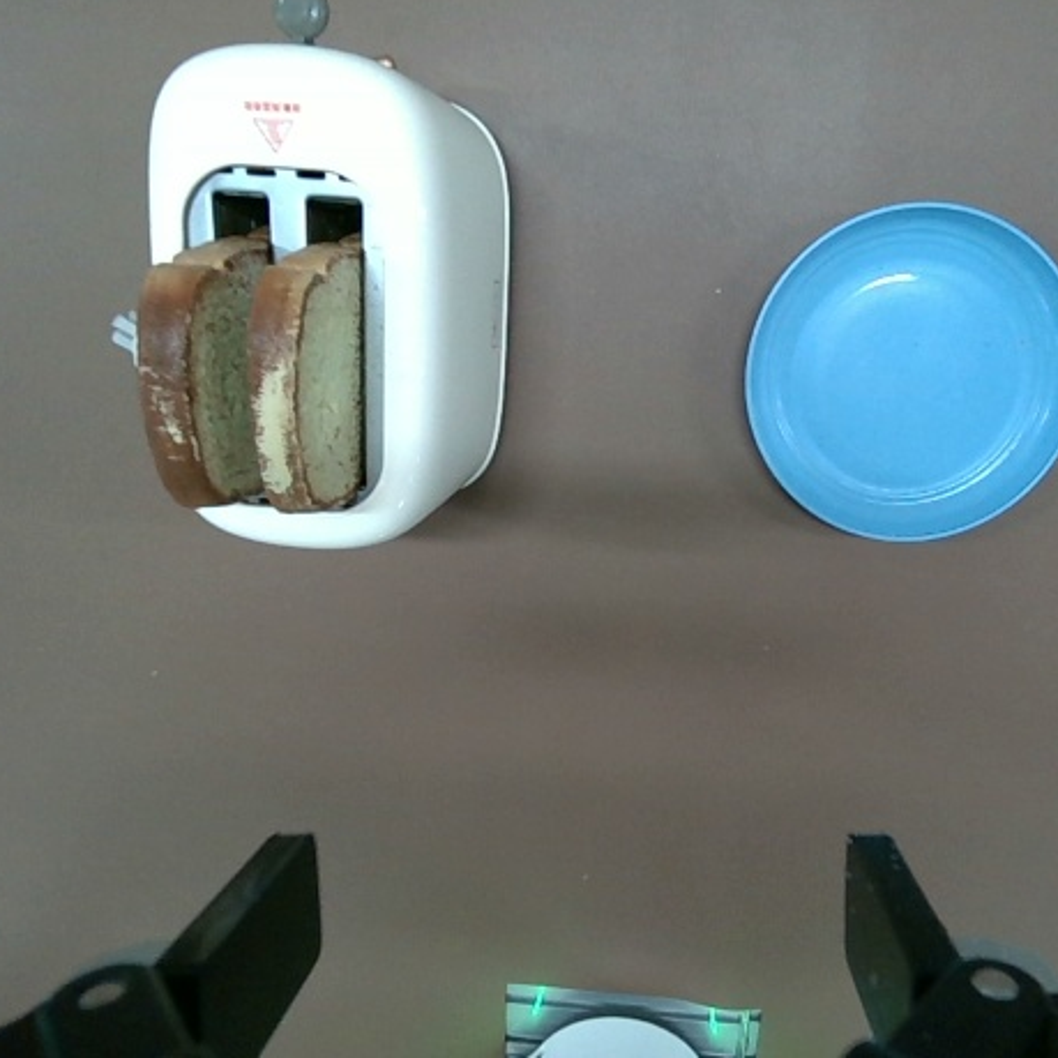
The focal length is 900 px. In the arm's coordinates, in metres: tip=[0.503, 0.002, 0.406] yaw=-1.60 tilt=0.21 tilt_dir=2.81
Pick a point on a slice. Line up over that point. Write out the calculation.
Slice: pixel (307, 298)
Spot straight below the gripper: (666, 425)
Offset right in the picture: about -0.127 m
Offset up in the picture: about 0.091 m
Picture right, in the arm's axes = (cos(yaw), sin(yaw)) = (cos(-1.60), sin(-1.60)) = (-0.029, -1.000)
Picture up, in the arm's axes = (-sin(yaw), cos(yaw)) = (1.000, -0.029)
Move = offset right * picture right + offset up * picture up = -0.127 * (-0.029, -1.000) + 0.091 * (1.000, -0.029) = (0.095, 0.124) m
Target = tip + move = (0.503, 0.002) + (0.095, 0.124) = (0.598, 0.126) m
Distance to move = sqrt(0.095^2 + 0.124^2) = 0.156 m
Lined up already (within 0.02 m)? 0.156 >= 0.02, so no
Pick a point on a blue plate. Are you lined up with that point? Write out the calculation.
Blue plate: pixel (918, 344)
Spot straight below the gripper: (666, 425)
Offset right in the picture: about 0.153 m
Offset up in the picture: about 0.049 m
Picture right, in the arm's axes = (cos(yaw), sin(yaw)) = (cos(-1.60), sin(-1.60)) = (-0.029, -1.000)
Picture up, in the arm's axes = (-sin(yaw), cos(yaw)) = (1.000, -0.029)
Move = offset right * picture right + offset up * picture up = 0.153 * (-0.029, -1.000) + 0.049 * (1.000, -0.029) = (0.045, -0.154) m
Target = tip + move = (0.503, 0.002) + (0.045, -0.154) = (0.548, -0.152) m
Distance to move = sqrt(0.045^2 + (-0.154)^2) = 0.160 m
Lined up (within 0.02 m)? 0.160 >= 0.02, so no
